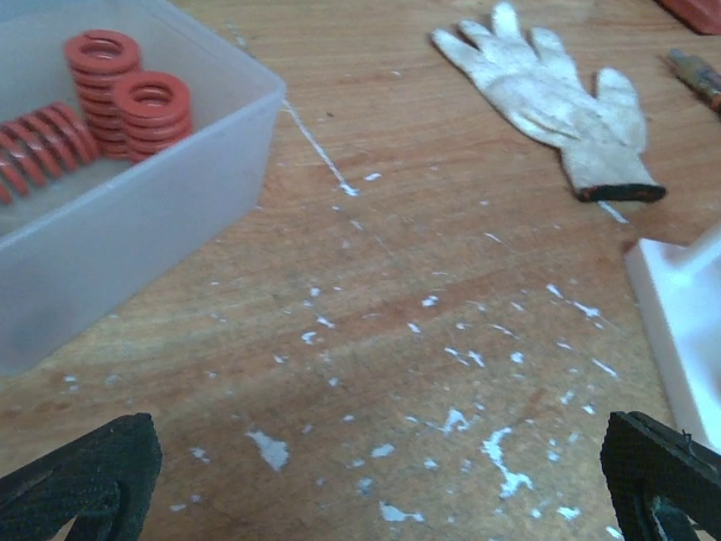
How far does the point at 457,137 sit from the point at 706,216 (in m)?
0.184

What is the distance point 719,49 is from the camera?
0.488 m

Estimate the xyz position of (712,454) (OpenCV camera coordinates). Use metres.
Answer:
(0.054, 0.028, 0.068)

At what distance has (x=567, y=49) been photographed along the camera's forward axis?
0.413 meters

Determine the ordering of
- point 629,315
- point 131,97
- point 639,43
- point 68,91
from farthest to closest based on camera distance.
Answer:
1. point 639,43
2. point 629,315
3. point 68,91
4. point 131,97

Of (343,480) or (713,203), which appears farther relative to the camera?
(713,203)

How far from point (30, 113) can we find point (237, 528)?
195 millimetres

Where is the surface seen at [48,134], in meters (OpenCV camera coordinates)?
(-0.134, -0.059, 0.203)

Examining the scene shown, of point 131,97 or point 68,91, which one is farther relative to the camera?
point 68,91

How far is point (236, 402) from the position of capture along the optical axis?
184 millimetres

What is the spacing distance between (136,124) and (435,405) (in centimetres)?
16.9

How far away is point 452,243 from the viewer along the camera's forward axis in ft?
0.829

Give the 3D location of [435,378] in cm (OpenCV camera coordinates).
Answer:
(3.3, 4.8, 20.6)

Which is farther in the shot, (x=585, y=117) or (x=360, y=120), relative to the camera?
(x=585, y=117)

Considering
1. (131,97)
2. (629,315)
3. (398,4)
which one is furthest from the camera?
(398,4)

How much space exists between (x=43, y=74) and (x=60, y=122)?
2.2 cm

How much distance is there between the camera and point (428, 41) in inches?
14.56

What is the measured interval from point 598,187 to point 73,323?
29.0 cm

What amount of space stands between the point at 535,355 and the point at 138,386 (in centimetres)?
17.5

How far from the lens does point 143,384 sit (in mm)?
181

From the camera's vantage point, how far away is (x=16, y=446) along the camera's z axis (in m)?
0.162

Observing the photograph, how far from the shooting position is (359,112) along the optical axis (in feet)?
0.986

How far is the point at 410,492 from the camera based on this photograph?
177 millimetres
